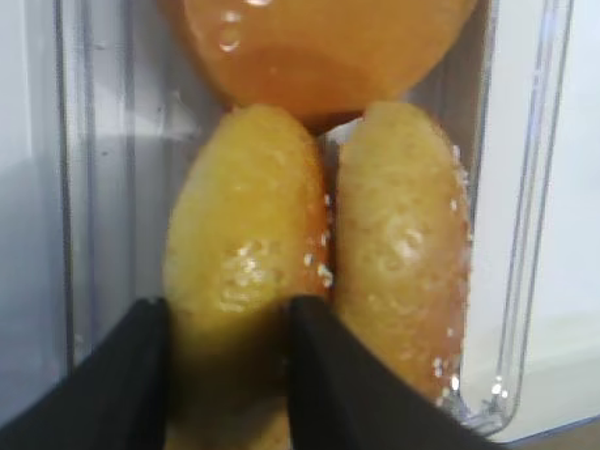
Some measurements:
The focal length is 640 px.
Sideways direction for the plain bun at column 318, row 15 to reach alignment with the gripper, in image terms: left.
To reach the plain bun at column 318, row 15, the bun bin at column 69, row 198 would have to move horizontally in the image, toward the right.
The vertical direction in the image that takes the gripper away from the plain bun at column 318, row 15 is down.
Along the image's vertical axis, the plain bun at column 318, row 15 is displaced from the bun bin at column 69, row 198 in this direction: up.
